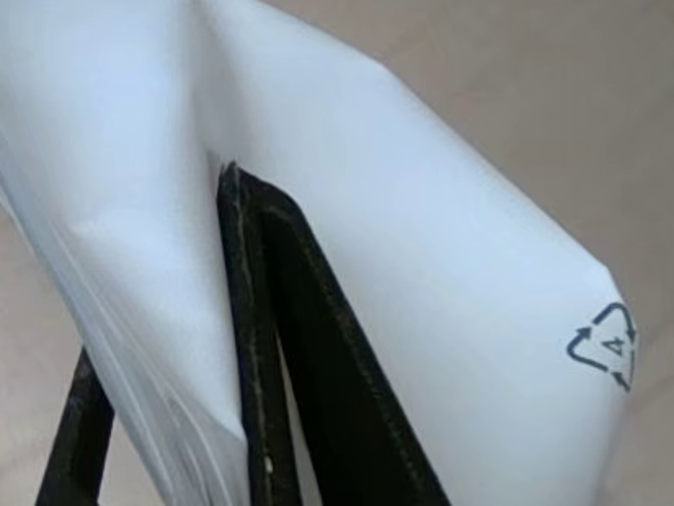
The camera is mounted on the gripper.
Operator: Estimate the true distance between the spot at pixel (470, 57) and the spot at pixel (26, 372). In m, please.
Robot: 0.161 meters.
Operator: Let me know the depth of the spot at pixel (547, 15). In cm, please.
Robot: 33.4 centimeters.
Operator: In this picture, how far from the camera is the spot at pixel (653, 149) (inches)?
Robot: 12.4 inches.
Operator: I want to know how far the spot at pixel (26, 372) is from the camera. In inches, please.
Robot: 11.1 inches.
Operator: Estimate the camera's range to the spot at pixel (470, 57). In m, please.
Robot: 0.328 meters.
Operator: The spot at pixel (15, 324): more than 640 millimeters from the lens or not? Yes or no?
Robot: No.
